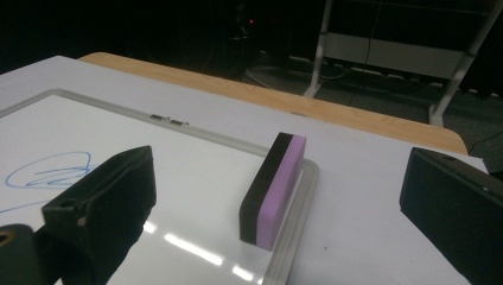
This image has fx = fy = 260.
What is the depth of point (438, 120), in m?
1.49
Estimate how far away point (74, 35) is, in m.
1.02
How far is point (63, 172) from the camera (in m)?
0.28
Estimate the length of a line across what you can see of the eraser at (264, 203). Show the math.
Physical size ≈ 11.0 cm
Endpoints: (251, 242), (289, 134)
Size in pixels = √((289 − 251)² + (242 − 134)²) = 114 px
